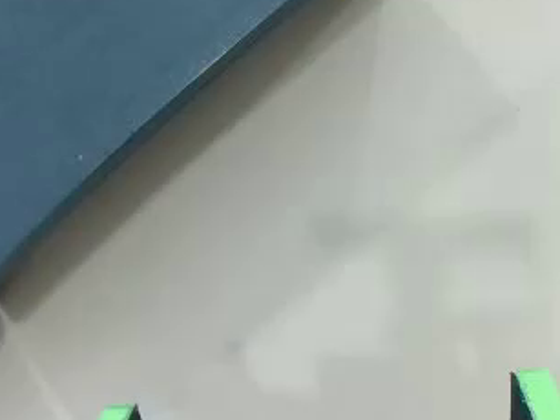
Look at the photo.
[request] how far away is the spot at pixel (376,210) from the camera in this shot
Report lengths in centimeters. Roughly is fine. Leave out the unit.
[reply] 25
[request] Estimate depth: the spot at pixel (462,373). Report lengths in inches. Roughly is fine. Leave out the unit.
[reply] 9
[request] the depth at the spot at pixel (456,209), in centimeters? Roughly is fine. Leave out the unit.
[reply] 24
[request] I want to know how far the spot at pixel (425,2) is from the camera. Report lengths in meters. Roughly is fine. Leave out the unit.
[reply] 0.25
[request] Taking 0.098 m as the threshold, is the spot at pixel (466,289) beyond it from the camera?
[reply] yes
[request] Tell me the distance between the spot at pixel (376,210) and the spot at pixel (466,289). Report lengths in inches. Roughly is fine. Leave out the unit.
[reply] 2
